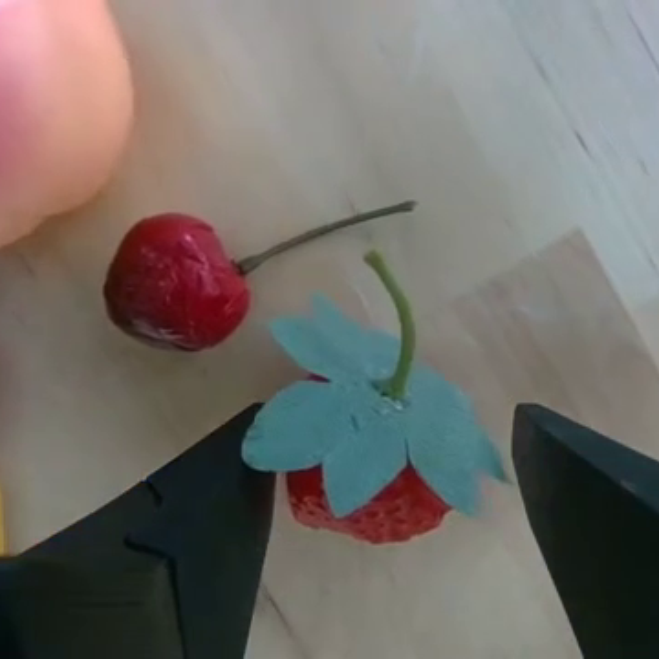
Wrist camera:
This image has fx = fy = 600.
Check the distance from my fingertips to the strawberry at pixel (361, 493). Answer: 0.018 m
